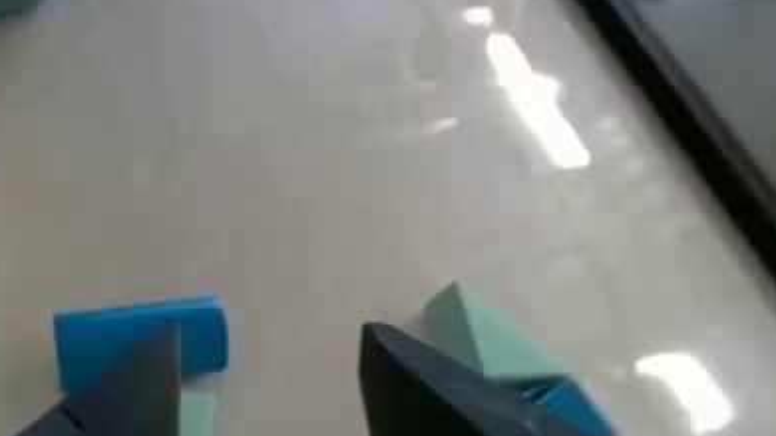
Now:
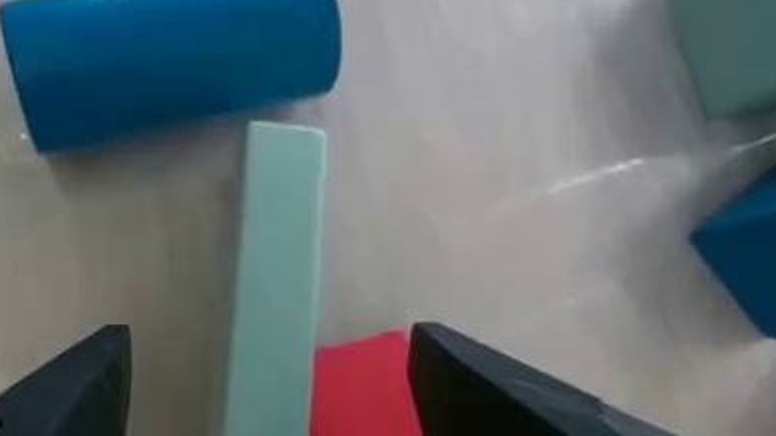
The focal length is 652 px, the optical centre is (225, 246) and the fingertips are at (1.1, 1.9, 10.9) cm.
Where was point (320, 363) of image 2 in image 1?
out of view
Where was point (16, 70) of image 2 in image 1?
[60, 349]
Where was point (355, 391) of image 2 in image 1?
out of view
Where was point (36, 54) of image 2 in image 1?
[72, 342]
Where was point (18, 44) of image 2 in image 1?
[63, 336]
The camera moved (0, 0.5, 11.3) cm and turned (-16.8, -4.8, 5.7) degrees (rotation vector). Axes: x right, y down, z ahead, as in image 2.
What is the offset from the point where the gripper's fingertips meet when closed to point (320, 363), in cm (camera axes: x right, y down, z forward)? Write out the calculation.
Match in image 1: out of view, so can't triangulate
Depth ~ 12.9 cm
Right of the camera = (x - centre x) * depth / focal length = (320 - 225) * 12.9 / 652 = 1.9 cm
Down from the camera = (y - centre y) * depth / focal length = (363 - 246) * 12.9 / 652 = 2.3 cm
From the fingertips = (right, down, depth) - fingertips = (1.9, 2.3, 12.9) - (1.1, 1.9, 10.9) = (0.8, 0.4, 2.0) cm
Between the fingers? no
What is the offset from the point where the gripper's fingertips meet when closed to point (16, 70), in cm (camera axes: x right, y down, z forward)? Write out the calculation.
Match in image 1: (60, 349)
Lens distortion: small
Without the rotation = (60, 349) rotated by (16.8, 4.8, -5.7) degrees = (119, 169)
Parallax in x = 119 - 16 = 103 px
Pixels from centre = 119 - 225 = -106 px
Depth = (focal length * move right - pixels from centre * move ahead) / parallax = (652 * 0 - (-106) * 11.3) / 103 = (0 - (-1197.8)) / 103 = 1197.8 / 103 = 11.6 cm
Right of the camera = (x - centre x) * depth / focal length = (16 - 225) * 11.6 / 652 = -3.7 cm
Down from the camera = (y - centre y) * depth / focal length = (70 - 246) * 11.6 / 652 = -3.1 cm
From the fingertips = (right, down, depth) - fingertips = (-3.7, -3.1, 11.6) - (1.1, 1.9, 10.9) = (-4.8, -5.0, 0.7) cm
Between the fingers? no
